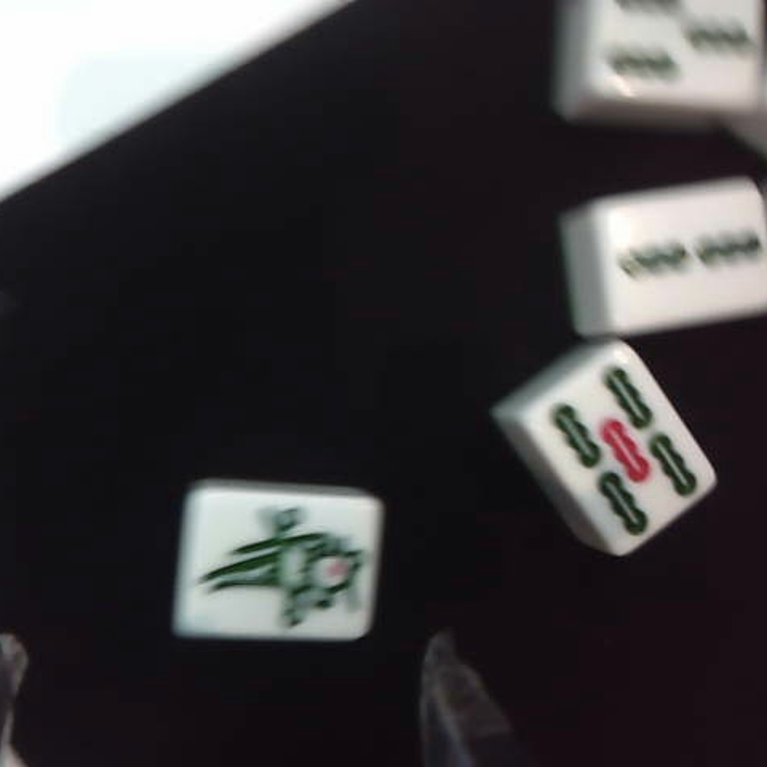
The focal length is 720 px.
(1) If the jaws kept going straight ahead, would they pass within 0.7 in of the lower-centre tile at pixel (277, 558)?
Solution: No
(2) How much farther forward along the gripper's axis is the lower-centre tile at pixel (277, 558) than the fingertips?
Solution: 6.2 cm
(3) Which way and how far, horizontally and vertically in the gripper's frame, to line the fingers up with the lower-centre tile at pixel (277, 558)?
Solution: Right 0.7 cm and down 3.7 cm
